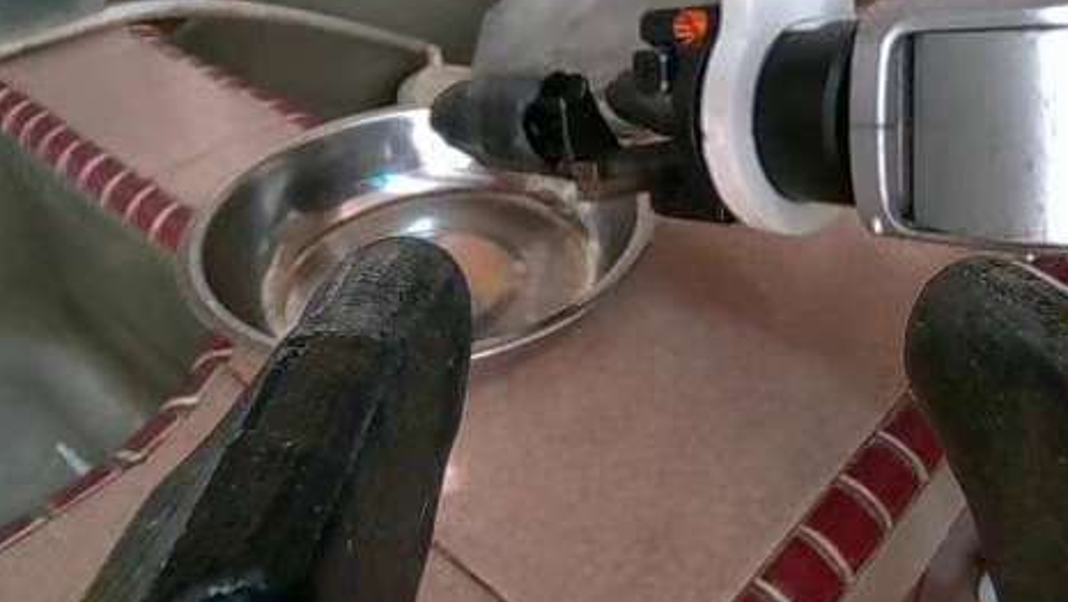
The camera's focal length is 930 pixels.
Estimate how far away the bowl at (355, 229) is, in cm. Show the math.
Physical size ≈ 14.1 cm
Endpoints: (195, 221), (647, 244)
Size in pixels = √((647 − 195)² + (244 − 221)²) = 453 px
Distance from the camera = focal length × physical size / size in pixels = 930 × 14.1 / 453 = 28.9 cm
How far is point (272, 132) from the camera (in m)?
0.399
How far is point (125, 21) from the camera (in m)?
0.497
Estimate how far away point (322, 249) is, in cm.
31.9
